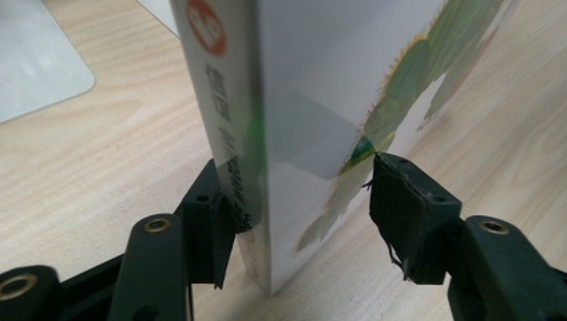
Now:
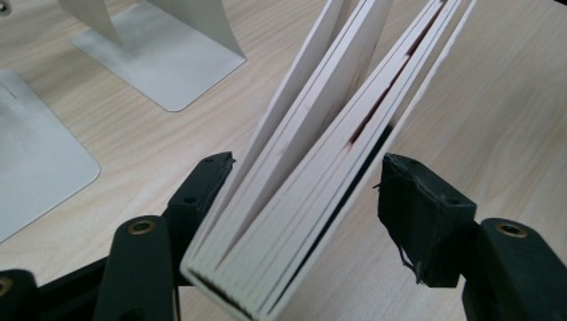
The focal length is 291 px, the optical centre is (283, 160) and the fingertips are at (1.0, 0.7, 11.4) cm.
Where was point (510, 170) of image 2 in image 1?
[541, 162]
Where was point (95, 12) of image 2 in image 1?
out of view
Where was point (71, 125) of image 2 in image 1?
[72, 33]
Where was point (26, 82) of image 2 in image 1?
out of view
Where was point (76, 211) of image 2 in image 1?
[61, 119]
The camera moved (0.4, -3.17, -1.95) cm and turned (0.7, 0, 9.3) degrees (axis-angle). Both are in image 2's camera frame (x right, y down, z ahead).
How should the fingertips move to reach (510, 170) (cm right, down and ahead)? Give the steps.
Match in image 1: (541, 162)
Lens distortion: small
With the camera's turn undone = (541, 162) rotated by (-0.7, 0, -9.3) degrees = (538, 124)
Parallax in y = 124 − 170 = -46 px
Pixels from centre = 124 − 160 = -36 px
Depth = (focal length × move down − pixels from centre × move ahead) ÷ parallax = (291 × (-3.17) − (-36) × (-1.95)) ÷ (-46) = (-922.47 − 70.2) ÷ (-46) = -992.67 ÷ (-46) = 21.6 cm
Right of the camera ≈ 17.0 cm
Down from the camera ≈ 0.7 cm
Offset = (right, down, depth) − fingertips = (17.0, 0.7, 21.6) − (1.0, 0.7, 11.4) = (16.0, 0.0, 10.2) cm
Is that point where the fingertips would close? no
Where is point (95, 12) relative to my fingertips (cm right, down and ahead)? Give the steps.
Match in image 1: out of view, so can't triangulate
Estimated depth ≈ 21.2 cm
Right of the camera ≈ -13.9 cm
Down from the camera ≈ -10.9 cm
Offset = (right, down, depth) − fingertips = (-13.9, -10.9, 21.2) − (1.0, 0.7, 11.4) = (-14.9, -11.6, 9.8) cm
Is that point where the fingertips would close? no
